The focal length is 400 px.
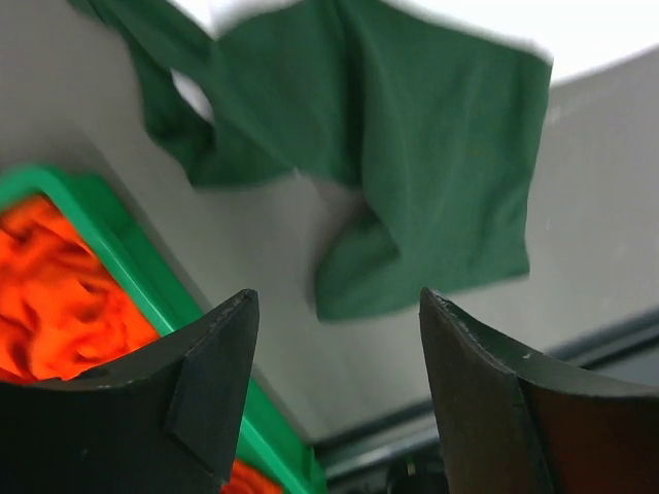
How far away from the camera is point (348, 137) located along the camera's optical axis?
0.239 metres

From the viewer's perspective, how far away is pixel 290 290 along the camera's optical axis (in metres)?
0.318

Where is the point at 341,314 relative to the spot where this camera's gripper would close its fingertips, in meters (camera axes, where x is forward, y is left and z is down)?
(0.150, -0.004, 0.030)

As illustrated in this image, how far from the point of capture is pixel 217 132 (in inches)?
9.04

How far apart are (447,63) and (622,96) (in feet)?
0.423

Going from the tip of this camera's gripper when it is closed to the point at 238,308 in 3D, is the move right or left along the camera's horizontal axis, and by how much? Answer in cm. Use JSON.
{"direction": "left", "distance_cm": 3.0}

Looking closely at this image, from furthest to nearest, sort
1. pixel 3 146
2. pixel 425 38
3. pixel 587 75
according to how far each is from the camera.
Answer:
pixel 3 146 > pixel 587 75 > pixel 425 38

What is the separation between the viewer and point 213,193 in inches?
11.33

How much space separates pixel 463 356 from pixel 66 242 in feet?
0.803

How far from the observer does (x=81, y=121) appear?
26.9 centimetres

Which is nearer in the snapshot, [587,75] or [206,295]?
[587,75]

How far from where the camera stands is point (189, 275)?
31.3cm

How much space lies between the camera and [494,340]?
0.310 ft

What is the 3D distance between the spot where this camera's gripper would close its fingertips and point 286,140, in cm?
12.8

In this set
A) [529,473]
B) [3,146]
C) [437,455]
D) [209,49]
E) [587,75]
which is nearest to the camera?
[529,473]

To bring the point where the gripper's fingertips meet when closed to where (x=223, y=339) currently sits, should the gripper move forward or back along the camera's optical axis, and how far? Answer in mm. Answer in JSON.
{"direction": "back", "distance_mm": 43}

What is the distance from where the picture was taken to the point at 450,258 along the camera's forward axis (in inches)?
12.00

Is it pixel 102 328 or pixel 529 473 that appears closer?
pixel 529 473

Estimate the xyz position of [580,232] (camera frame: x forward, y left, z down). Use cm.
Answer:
(29.8, -18.3, -1.2)

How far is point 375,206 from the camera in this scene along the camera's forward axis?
0.757 ft

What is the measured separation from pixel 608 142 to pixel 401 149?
0.528 feet

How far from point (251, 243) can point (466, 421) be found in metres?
0.234

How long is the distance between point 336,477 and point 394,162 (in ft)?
1.075

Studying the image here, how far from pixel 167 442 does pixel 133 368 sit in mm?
15

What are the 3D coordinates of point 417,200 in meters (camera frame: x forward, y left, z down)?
(0.242, -0.050, -0.029)

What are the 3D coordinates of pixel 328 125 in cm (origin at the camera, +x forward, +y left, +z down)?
(23.4, 0.3, -7.2)

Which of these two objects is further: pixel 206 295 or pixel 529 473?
pixel 206 295
